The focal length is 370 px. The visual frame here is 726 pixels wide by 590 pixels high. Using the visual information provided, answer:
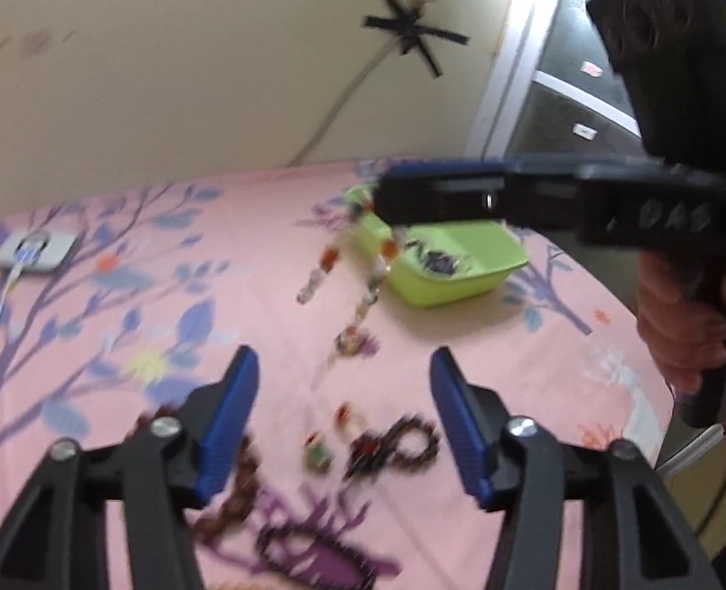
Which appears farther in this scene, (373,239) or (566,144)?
(566,144)

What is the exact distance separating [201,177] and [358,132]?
0.252m

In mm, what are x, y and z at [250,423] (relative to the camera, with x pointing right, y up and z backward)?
(-74, -87, -229)

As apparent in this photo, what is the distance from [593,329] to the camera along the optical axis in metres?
0.405

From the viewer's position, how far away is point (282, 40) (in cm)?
36.6

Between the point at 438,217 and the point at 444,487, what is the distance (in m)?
0.196

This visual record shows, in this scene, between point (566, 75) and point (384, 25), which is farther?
point (566, 75)

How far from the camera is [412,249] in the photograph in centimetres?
42.7

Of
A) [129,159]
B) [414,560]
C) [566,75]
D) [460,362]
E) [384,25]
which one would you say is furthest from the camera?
[566,75]

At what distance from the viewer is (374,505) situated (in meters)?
0.207

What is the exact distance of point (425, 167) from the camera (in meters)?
0.112

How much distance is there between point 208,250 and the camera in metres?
0.350

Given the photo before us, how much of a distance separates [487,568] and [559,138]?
671 millimetres

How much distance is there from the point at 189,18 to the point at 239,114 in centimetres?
14.7

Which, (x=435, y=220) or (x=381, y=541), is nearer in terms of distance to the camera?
(x=435, y=220)

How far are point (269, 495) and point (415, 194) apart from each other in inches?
7.44

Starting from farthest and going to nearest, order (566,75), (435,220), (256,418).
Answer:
(566,75)
(256,418)
(435,220)

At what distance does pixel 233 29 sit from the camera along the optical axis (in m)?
0.320

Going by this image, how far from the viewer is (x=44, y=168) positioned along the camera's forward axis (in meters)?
0.284

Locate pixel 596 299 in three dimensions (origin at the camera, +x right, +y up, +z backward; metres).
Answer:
(0.342, -0.013, -0.462)

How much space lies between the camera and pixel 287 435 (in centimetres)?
22.9

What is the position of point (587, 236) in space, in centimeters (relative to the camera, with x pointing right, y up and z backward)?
(5.4, 1.3, -7.6)

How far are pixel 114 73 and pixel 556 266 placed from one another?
0.625 meters
